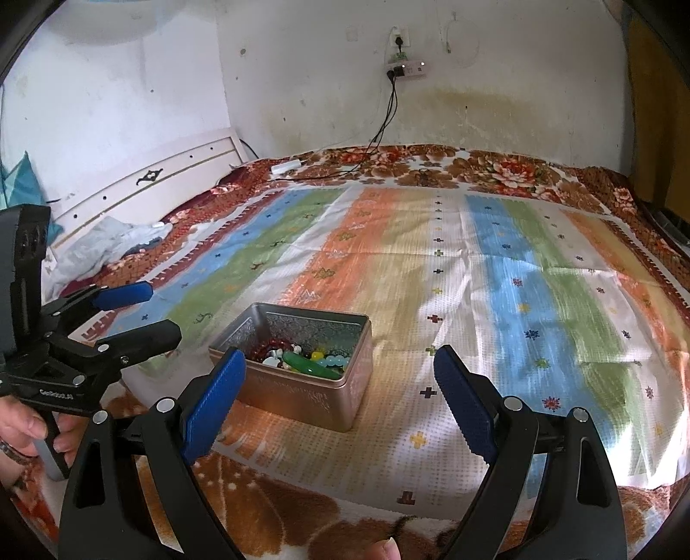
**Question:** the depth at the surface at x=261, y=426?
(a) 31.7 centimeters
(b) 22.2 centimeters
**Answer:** (b) 22.2 centimeters

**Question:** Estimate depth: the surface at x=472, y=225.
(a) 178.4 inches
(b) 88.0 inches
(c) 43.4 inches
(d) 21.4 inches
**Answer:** (d) 21.4 inches

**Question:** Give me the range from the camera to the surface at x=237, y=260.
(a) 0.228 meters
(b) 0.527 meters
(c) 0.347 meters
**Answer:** (b) 0.527 meters

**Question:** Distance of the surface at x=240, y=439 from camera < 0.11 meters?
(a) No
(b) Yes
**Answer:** (a) No

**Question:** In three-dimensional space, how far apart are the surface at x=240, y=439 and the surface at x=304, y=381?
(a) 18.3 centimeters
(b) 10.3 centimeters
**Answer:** (b) 10.3 centimeters

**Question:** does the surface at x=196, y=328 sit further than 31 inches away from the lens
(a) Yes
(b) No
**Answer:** (b) No

